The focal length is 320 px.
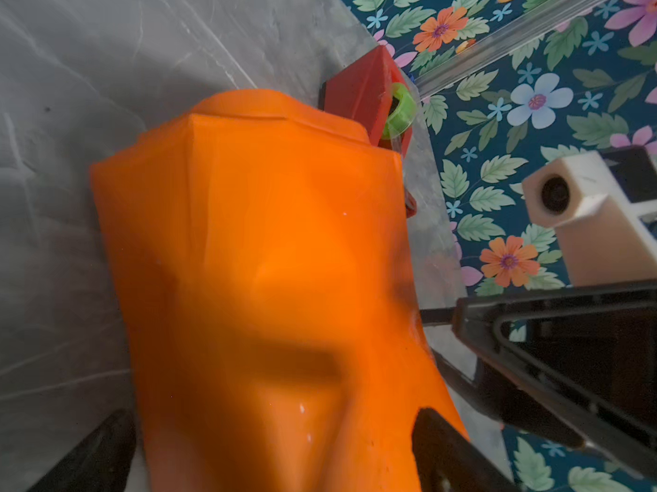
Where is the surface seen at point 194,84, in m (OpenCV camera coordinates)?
(-0.085, -0.095, 0.186)

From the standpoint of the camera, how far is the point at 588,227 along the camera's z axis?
19.4cm

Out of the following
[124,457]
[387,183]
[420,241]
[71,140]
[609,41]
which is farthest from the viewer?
[609,41]

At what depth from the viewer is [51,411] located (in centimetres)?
9.7

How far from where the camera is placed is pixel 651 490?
54.8 centimetres

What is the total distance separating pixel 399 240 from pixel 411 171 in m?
0.37

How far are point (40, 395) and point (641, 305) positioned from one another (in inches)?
8.54

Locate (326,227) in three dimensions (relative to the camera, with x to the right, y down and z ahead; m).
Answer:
(-0.002, -0.006, 0.120)

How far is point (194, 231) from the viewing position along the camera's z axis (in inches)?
3.63

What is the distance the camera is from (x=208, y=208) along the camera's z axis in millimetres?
94

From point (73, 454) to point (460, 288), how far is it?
0.59m

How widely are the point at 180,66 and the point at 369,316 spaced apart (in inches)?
6.86

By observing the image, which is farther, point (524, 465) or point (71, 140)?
point (524, 465)

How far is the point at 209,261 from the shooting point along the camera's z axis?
9.2 cm

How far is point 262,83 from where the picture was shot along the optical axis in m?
0.24

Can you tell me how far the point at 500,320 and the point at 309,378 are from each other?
8.1cm

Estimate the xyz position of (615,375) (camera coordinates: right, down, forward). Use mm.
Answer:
(110, 47, 143)

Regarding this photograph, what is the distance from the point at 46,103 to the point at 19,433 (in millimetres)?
120

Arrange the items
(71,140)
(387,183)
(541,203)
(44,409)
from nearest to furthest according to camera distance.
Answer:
1. (44,409)
2. (71,140)
3. (387,183)
4. (541,203)

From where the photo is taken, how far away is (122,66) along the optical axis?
0.15m

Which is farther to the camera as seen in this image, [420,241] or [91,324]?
[420,241]

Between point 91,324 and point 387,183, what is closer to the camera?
point 91,324

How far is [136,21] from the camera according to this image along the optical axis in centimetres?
16.2
